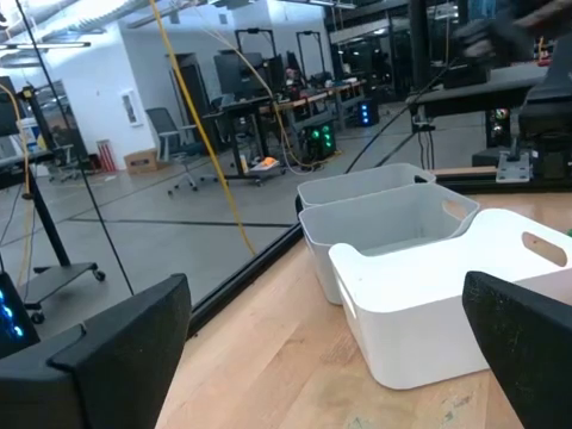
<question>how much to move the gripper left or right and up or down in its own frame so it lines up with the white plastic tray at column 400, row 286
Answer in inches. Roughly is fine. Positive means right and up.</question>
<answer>4, -6</answer>
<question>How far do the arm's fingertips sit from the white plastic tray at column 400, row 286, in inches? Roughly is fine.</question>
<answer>12</answer>
